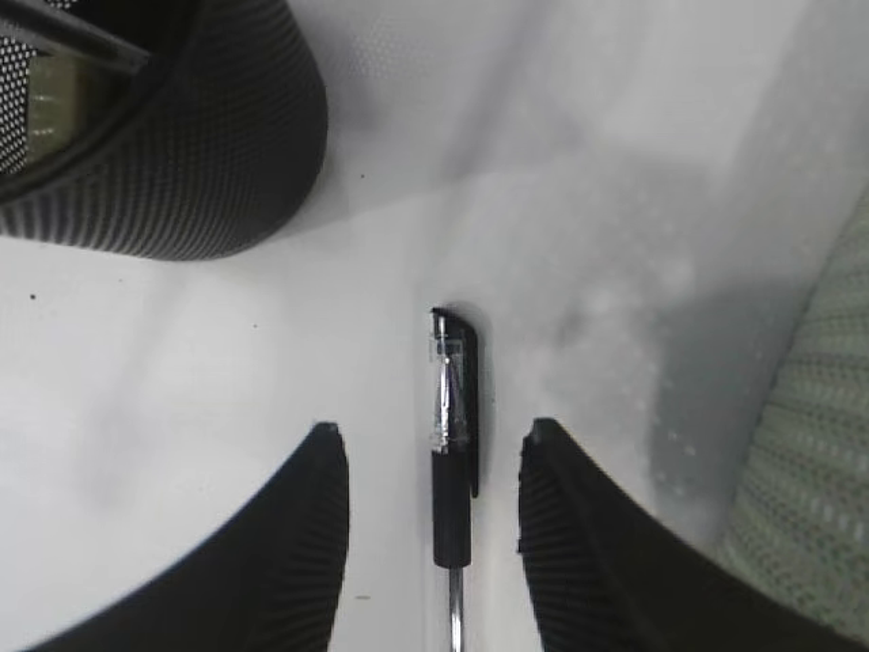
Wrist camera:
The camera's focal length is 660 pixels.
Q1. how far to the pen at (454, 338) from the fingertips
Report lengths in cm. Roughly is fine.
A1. I'd put it at 6 cm.

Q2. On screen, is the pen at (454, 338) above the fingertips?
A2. Yes.

